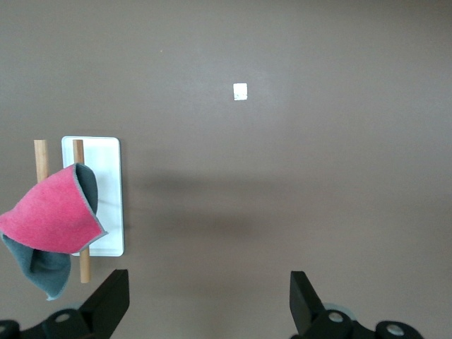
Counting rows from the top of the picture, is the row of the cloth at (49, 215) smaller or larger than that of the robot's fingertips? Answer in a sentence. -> The row number is smaller for the cloth at (49, 215).
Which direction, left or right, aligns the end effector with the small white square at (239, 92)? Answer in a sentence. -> To grasp the small white square at (239, 92), the jaws have to slide right.
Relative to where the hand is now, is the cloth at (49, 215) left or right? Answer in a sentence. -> Horizontally, the cloth at (49, 215) is offset from the gripper to the left.
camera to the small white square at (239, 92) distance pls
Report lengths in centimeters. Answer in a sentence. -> The range from the camera to the small white square at (239, 92) is 51.3 centimeters.
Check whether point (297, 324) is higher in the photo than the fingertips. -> No.
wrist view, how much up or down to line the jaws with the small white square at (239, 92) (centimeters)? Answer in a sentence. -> For the arm to point straight at the small white square at (239, 92), its up/down shift in the gripper's own frame is 18.2 centimeters up.
